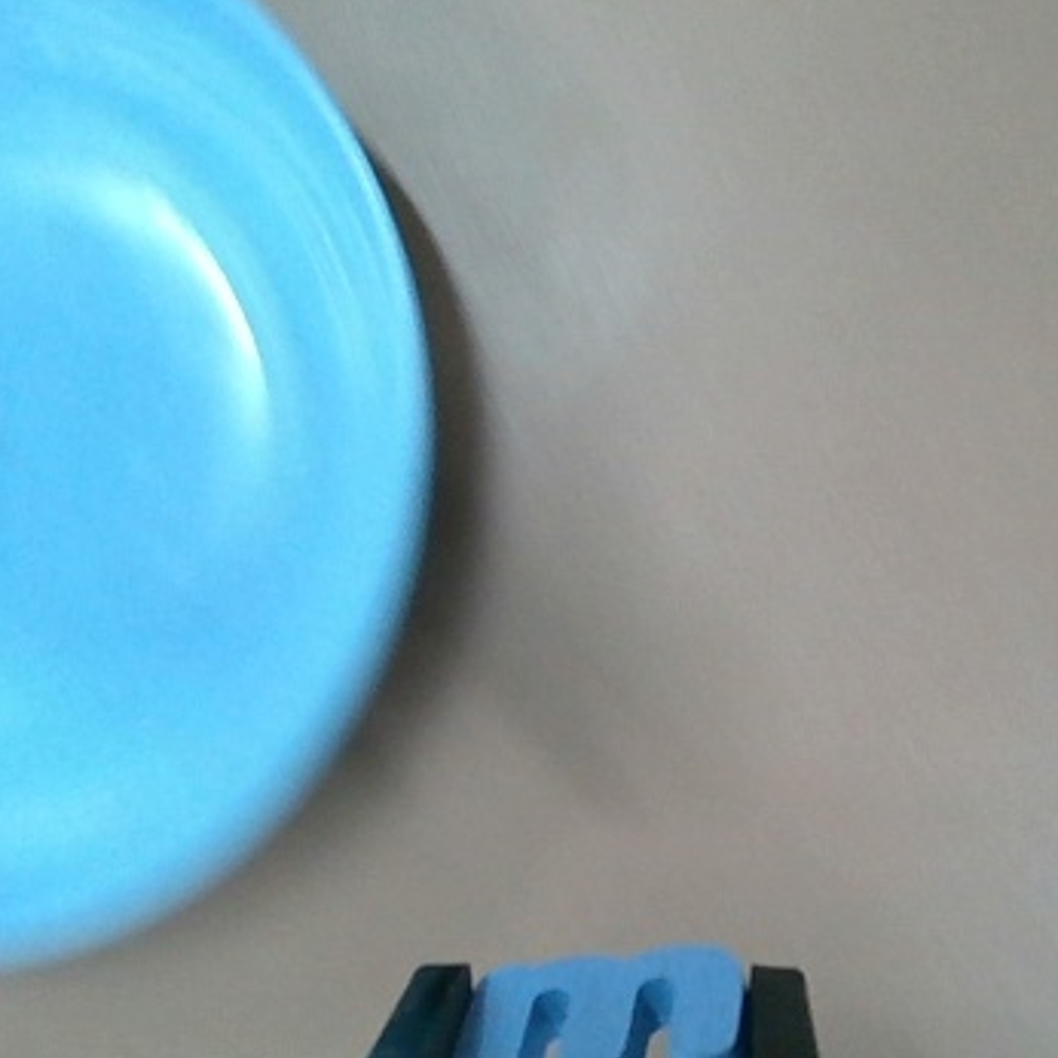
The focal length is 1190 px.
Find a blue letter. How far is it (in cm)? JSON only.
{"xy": [603, 1025], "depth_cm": 14.0}
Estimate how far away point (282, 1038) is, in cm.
23.8
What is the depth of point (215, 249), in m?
0.229
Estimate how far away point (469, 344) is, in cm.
23.2
